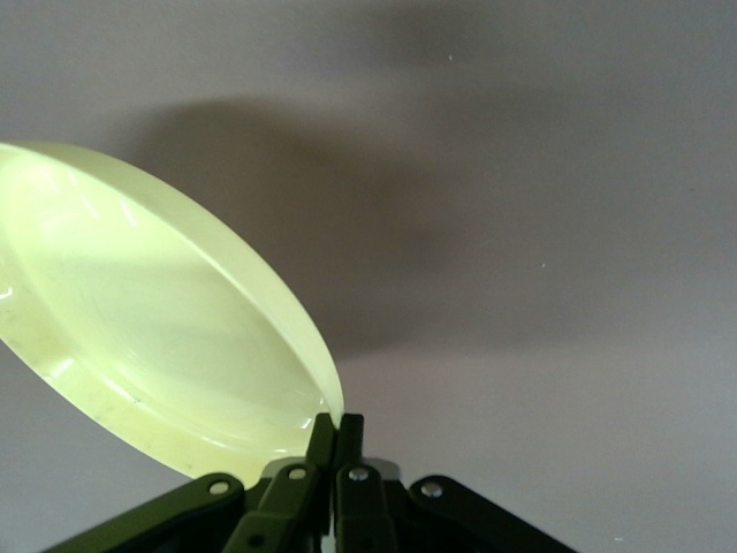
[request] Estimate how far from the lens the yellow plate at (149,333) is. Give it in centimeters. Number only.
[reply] 18
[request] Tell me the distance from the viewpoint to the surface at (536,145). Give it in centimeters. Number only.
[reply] 23
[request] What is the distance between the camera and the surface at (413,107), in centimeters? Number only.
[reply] 22
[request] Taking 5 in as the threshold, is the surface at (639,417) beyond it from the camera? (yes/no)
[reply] Yes
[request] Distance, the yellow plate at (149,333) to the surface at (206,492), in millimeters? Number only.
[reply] 91
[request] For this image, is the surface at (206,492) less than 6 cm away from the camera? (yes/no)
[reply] No
